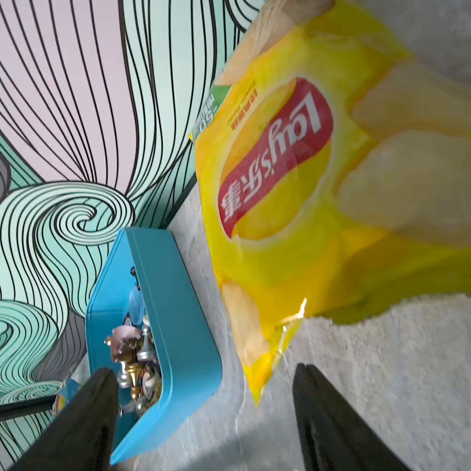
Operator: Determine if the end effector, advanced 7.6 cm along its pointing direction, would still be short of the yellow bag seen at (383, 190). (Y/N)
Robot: N
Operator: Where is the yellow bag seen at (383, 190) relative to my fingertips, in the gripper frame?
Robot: 6.6 cm to the right, 5.0 cm up, 3.5 cm forward
